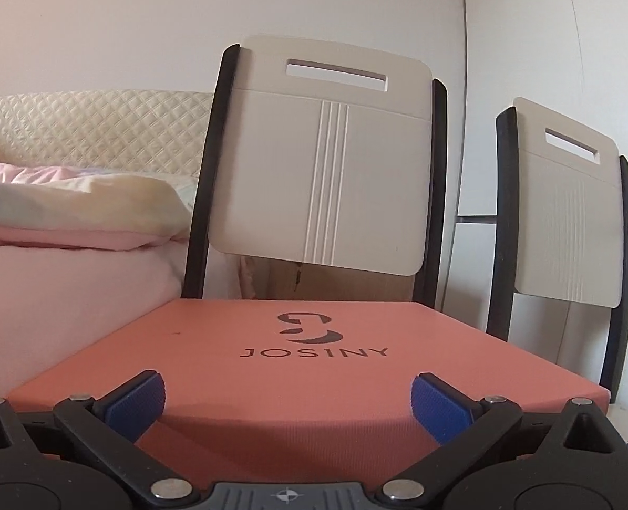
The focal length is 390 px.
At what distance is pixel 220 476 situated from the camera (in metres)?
0.130

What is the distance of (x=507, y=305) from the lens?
53.8 cm

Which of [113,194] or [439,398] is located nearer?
[439,398]

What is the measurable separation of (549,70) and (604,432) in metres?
1.168

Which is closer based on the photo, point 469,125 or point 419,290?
point 419,290

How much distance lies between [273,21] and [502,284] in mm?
1281

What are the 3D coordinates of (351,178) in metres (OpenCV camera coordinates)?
(0.051, -0.102, 0.521)

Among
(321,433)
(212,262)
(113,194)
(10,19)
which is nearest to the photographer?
(321,433)

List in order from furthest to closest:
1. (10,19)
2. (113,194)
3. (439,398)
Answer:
(10,19)
(113,194)
(439,398)

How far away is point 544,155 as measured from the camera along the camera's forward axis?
56.7 cm

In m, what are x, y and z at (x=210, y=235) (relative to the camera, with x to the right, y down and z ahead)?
(-0.133, -0.026, 0.496)

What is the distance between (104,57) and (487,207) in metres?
1.510

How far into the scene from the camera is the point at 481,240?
49.76 inches

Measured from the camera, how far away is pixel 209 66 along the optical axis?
1.285 m

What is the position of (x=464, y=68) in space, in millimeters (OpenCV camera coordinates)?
(630, -778, 1413)

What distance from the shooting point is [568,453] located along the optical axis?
0.062 m

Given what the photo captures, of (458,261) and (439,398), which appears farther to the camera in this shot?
(458,261)

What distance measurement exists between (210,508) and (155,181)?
1.687 feet

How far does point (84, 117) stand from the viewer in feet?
3.794

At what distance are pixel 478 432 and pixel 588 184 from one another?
70.2 centimetres

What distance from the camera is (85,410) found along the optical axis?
8.1 cm

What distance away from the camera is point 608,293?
1.877ft

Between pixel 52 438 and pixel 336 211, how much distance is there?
46.4 cm
